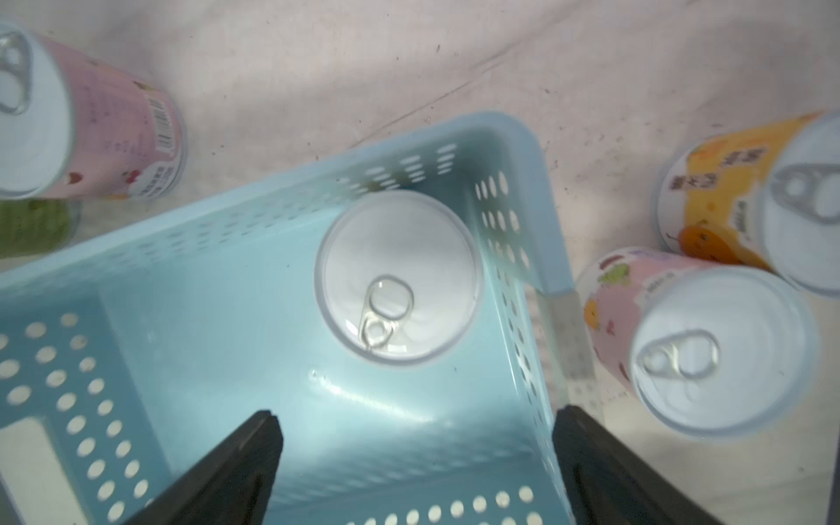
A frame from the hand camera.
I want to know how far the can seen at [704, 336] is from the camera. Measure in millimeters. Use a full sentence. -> Along the camera's viewing axis, the can seen at [704, 336] is 129 mm out.
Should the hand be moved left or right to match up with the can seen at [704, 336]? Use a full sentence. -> Horizontally, the can seen at [704, 336] is offset from the gripper to the right.
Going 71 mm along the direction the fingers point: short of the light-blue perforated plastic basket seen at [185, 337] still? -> yes
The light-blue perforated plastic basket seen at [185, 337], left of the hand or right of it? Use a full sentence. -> The light-blue perforated plastic basket seen at [185, 337] lies to the gripper's left.
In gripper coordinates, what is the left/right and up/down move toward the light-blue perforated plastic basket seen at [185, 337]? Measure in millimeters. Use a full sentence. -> The sideways and vertical offset from the gripper's axis to the light-blue perforated plastic basket seen at [185, 337] is 164 mm left and 54 mm down.
